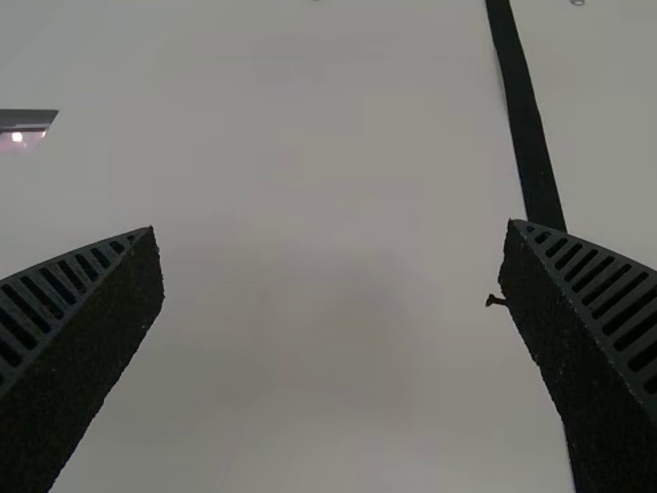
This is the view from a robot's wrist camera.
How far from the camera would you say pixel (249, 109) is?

approximately 0.415 meters

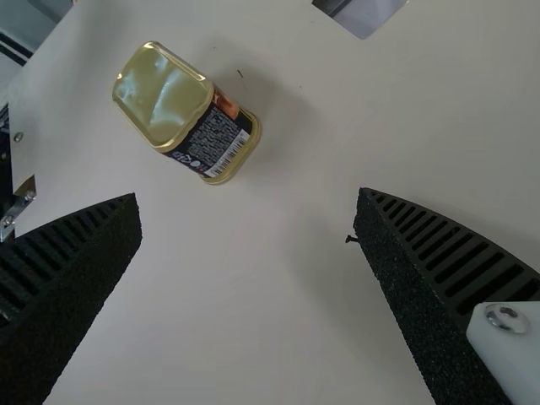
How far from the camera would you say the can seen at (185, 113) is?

approximately 0.182 meters

